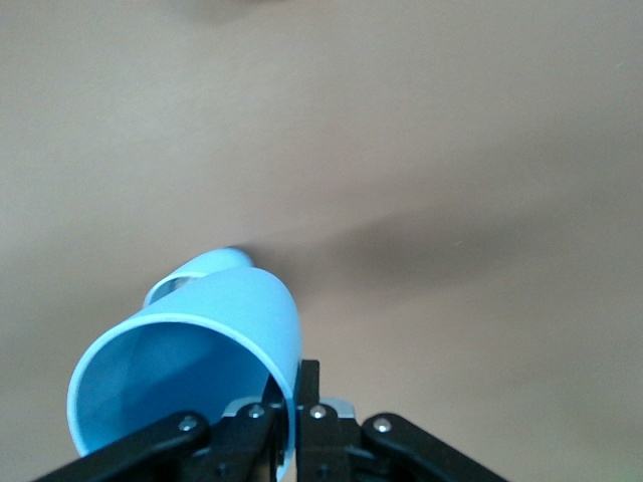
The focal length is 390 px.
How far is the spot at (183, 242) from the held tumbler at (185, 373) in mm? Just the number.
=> 217
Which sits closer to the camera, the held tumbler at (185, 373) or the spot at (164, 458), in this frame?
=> spot at (164, 458)
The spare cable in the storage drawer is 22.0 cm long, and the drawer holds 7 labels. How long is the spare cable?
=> 22.0 cm
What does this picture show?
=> A light blue cup-like object with a smaller rounded blue part beside it is at the black jaws of a gripper, against a plain greyish-beige surface.
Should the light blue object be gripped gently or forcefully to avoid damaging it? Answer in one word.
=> Gently
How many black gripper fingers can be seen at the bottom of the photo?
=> Two
